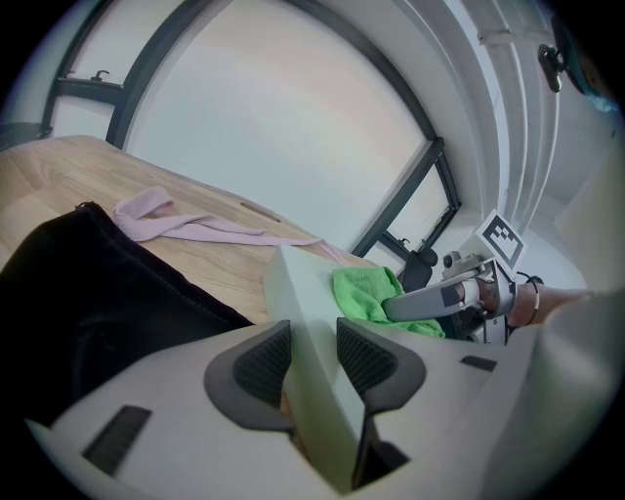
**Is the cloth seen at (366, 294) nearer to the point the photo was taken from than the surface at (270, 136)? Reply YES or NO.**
YES

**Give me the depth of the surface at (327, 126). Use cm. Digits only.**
62

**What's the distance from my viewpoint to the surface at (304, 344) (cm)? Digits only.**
11

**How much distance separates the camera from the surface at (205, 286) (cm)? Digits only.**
13

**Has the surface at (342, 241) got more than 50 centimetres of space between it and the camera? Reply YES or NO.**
YES

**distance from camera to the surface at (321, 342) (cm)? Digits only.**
11

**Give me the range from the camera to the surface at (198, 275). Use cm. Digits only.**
13

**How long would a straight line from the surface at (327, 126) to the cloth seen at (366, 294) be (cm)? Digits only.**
82

